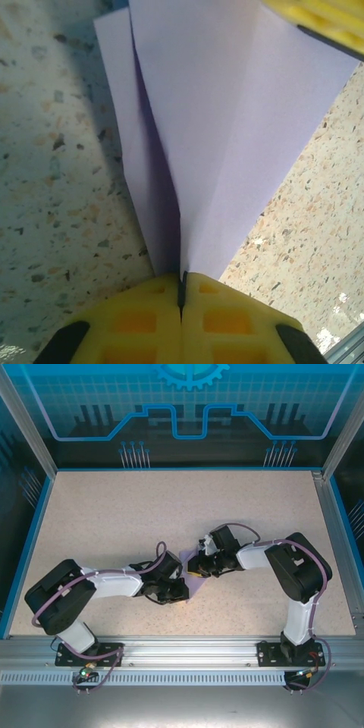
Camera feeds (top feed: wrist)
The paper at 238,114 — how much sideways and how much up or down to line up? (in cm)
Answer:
Right by 1.6 cm / up by 5.2 cm
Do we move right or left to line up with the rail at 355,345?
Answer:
Right
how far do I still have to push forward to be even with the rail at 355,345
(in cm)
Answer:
9.2 cm
